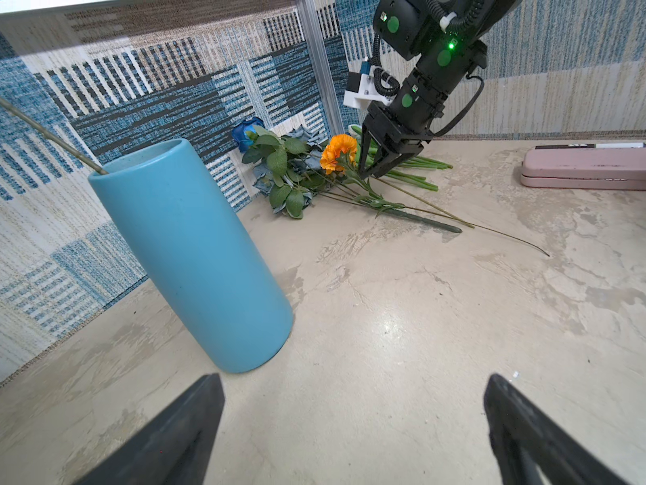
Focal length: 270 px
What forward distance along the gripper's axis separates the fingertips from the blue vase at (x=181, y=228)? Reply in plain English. The blue vase at (x=181, y=228) lies ahead of the gripper tips, along the gripper axis, by 0.132 m.
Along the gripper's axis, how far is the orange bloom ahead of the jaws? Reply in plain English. The axial distance from the jaws to the orange bloom is 0.434 m.
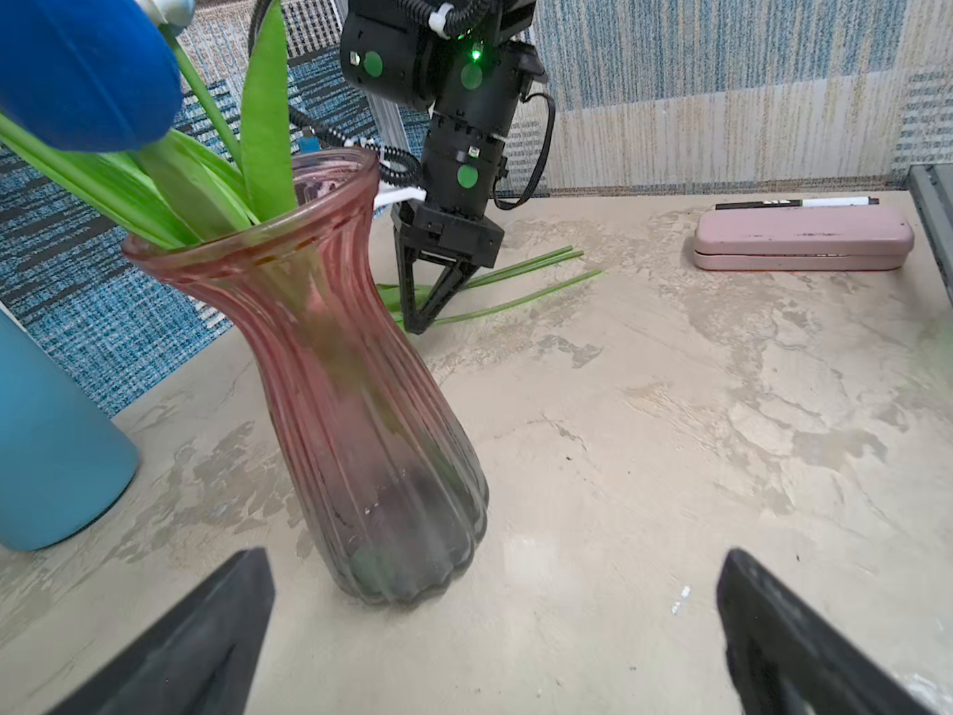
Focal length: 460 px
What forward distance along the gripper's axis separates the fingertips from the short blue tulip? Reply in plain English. The short blue tulip lies ahead of the gripper tips, along the gripper axis, by 0.031 m.
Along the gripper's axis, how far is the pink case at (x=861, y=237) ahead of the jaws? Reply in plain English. The axial distance from the jaws to the pink case is 0.312 m.
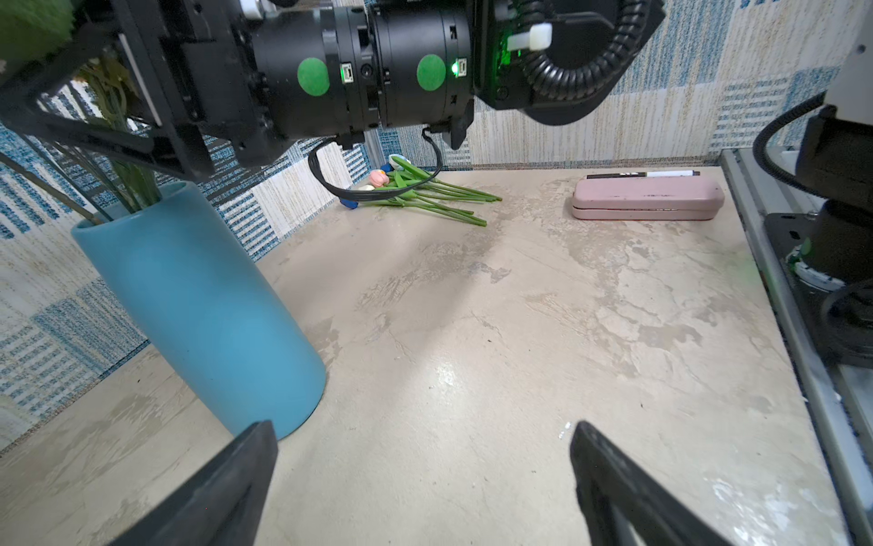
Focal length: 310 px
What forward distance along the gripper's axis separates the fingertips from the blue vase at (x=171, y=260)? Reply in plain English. The blue vase lies ahead of the gripper tips, along the gripper axis, by 0.119 m.
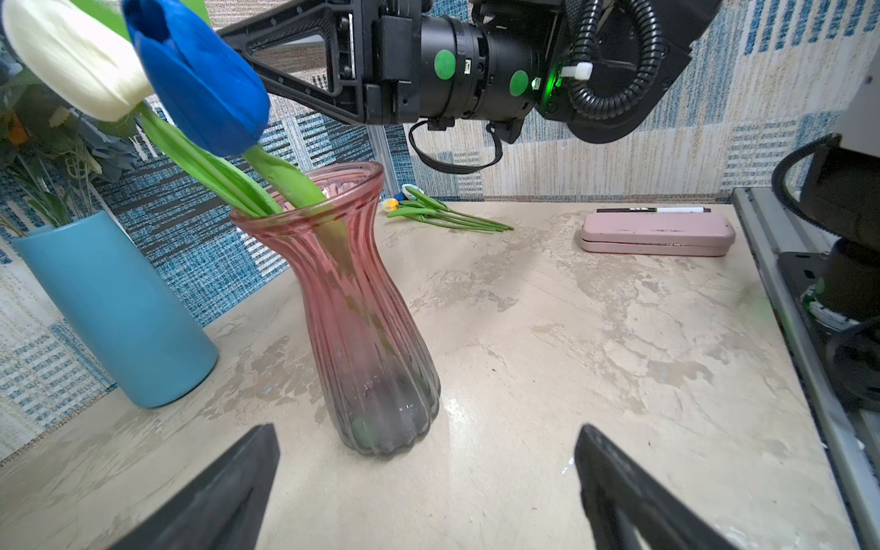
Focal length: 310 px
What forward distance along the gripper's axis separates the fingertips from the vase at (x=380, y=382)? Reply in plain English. The vase at (x=380, y=382) lies ahead of the gripper tips, along the gripper axis, by 0.113 m.
